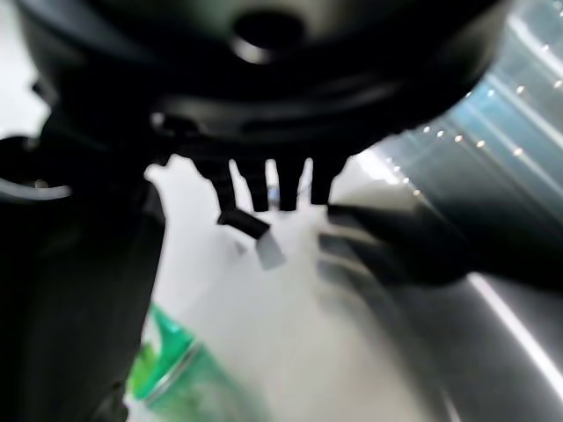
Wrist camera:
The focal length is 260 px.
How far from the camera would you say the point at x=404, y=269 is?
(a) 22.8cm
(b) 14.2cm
b

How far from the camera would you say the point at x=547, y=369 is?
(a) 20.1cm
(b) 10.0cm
b

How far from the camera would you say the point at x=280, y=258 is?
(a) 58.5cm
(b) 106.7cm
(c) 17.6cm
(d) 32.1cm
c

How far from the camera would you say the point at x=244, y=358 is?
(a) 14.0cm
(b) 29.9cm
a

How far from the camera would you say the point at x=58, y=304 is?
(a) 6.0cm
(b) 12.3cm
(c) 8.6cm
a

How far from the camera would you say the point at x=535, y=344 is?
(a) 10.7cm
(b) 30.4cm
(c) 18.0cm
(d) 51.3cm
a

